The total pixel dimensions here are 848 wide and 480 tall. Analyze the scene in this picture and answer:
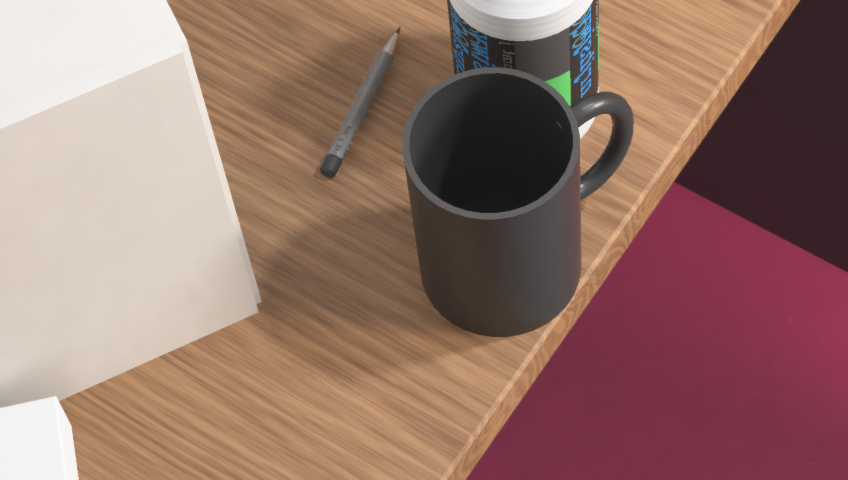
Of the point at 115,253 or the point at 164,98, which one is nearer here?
the point at 164,98

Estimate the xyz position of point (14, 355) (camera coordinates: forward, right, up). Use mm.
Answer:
(978, -180, -51)

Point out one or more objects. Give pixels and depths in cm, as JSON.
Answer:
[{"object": "pen", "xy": [359, 108], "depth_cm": 108.5}]

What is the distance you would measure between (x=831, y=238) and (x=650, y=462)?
256 mm

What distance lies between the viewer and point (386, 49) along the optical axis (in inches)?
43.34

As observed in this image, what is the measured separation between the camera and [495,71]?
0.967m

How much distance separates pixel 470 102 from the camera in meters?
0.985

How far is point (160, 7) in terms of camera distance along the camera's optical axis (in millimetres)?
862

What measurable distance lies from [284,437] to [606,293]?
1.000 meters

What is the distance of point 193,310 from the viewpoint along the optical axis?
1.015 m

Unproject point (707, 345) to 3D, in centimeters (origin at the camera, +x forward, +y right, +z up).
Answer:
(195.2, 24.9, -9.3)

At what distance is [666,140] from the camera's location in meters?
1.073

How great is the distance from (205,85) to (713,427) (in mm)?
915

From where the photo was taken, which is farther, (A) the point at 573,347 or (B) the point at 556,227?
(A) the point at 573,347

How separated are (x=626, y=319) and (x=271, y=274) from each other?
0.953 metres

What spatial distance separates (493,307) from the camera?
1.002 metres

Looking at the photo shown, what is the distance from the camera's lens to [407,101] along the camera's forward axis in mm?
1094

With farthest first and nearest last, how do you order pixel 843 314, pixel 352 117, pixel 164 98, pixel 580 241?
pixel 843 314, pixel 352 117, pixel 580 241, pixel 164 98
